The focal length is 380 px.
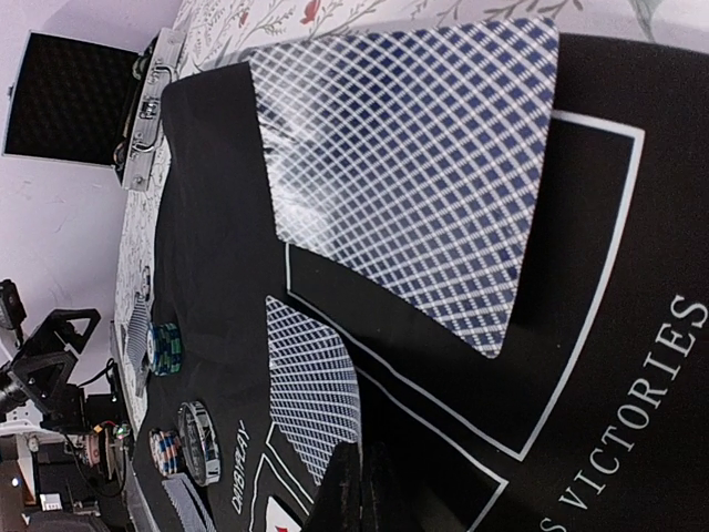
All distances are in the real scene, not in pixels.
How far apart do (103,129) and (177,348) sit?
18.65 inches

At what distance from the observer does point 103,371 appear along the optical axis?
1.878 feet

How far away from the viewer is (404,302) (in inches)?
3.66

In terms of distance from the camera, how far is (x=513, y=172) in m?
0.060

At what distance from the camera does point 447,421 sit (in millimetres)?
86

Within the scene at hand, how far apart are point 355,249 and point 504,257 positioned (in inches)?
1.69

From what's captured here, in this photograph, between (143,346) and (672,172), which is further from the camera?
(143,346)

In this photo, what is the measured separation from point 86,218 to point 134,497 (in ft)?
1.848

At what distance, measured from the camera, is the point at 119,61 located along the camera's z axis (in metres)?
0.473

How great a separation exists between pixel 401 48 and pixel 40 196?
0.739 meters

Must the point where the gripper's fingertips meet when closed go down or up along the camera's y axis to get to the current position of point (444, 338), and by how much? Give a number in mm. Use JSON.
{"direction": "up", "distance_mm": 35}

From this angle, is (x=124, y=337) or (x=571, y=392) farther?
(x=124, y=337)

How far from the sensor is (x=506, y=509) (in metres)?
0.071

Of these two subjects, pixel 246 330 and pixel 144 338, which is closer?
pixel 246 330

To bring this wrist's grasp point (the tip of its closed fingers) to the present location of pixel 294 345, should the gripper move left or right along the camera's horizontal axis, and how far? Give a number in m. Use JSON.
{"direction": "left", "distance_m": 0.023}

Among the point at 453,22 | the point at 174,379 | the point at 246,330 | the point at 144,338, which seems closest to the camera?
the point at 453,22

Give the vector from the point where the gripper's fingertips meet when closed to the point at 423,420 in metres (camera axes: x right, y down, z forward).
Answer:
(0.016, -0.012, -0.002)

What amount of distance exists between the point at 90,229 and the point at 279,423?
0.677 metres

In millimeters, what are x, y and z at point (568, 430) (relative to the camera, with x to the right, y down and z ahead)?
(43, 34, 63)

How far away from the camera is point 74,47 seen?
0.412 metres

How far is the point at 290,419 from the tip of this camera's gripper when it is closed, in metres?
0.050

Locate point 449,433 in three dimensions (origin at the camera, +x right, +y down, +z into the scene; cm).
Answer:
(2.3, 4.2, 8.5)

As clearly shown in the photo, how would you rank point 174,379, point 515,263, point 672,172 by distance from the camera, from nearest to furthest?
point 672,172, point 515,263, point 174,379

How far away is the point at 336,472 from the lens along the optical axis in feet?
0.247

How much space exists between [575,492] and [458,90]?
0.278ft

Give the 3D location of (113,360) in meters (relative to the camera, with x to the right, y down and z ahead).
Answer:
(-0.471, 0.188, 0.612)

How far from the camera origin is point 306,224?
0.111 m
